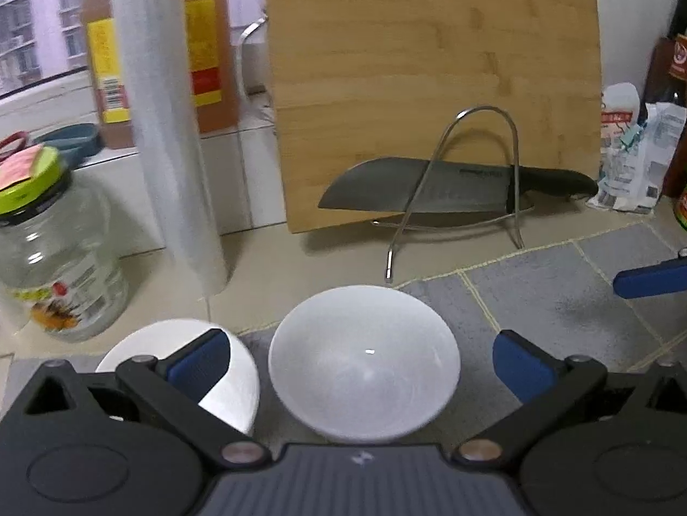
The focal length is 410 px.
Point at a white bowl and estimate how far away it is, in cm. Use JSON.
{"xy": [364, 364], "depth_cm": 27.2}
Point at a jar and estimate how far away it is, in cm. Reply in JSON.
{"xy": [54, 258], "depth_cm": 22.5}
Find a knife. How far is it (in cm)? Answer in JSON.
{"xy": [376, 184], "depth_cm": 30.9}
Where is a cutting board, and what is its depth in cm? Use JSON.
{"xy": [398, 25], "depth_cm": 28.1}
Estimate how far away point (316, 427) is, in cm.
18.6
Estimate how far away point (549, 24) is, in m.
0.325
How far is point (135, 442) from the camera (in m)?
0.054
